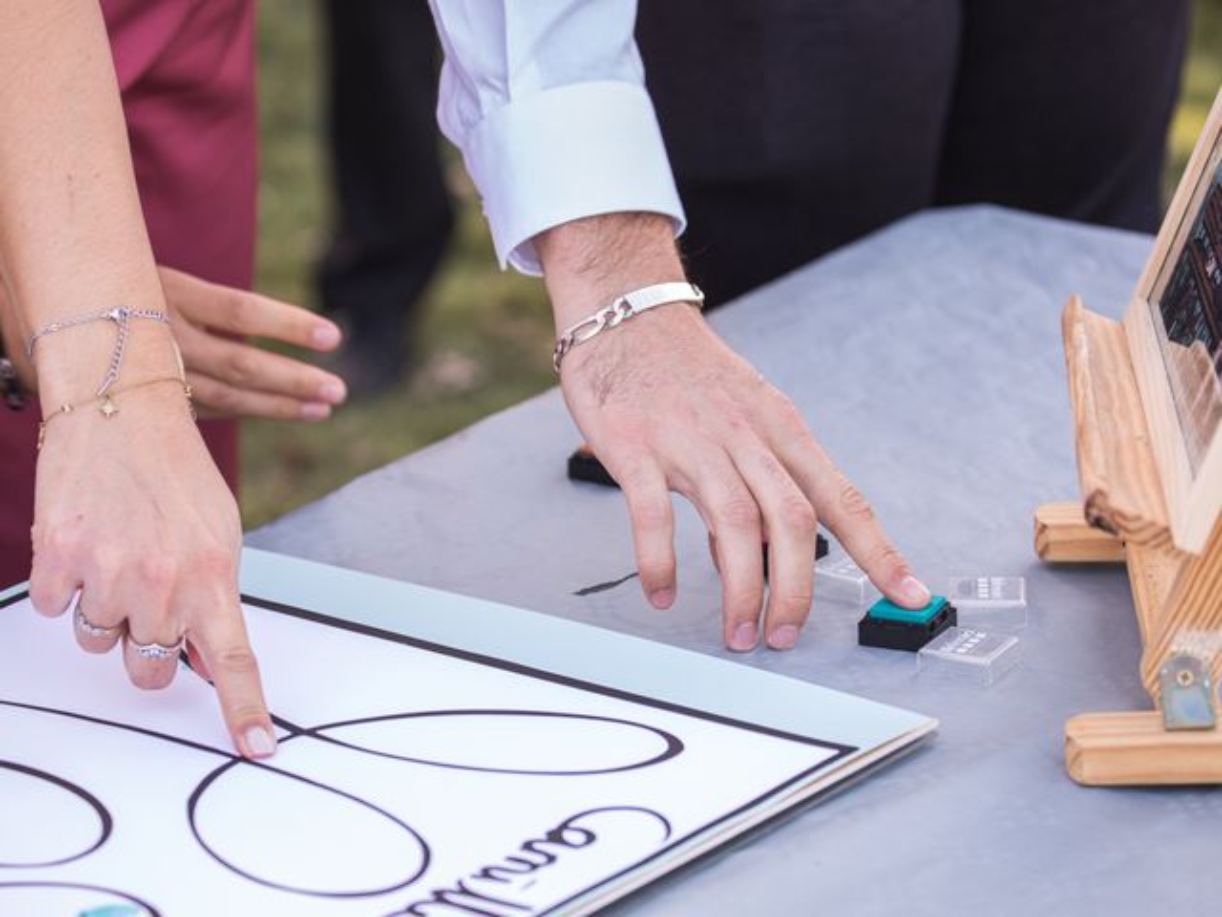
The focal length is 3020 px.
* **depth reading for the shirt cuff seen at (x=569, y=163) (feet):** 4.8
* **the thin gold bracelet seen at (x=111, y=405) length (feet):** 0.2
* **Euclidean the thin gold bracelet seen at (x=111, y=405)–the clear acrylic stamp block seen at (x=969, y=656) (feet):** 1.2
